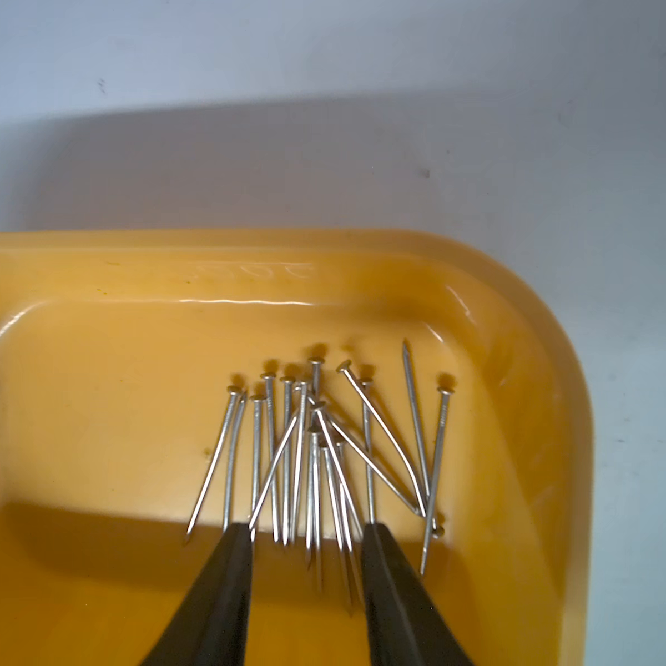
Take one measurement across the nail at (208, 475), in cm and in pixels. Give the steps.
Actual span ≈ 6.7 cm
Opposite edges: (192, 530), (235, 386)
Span in the image = √((235 - 192)² + (530 - 386)²) = 150 px
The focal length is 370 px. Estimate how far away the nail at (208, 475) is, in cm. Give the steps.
Depth = focal length × actual span / span in the image = 370 × 6.7 / 150 = 16.5 cm
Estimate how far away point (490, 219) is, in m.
0.149
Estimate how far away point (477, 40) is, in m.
0.146
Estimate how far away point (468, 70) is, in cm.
14.7
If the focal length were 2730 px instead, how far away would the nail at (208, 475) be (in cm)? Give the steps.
Depth = focal length × actual span / span in the image = 2730 × 6.7 / 150 = 121.9 cm
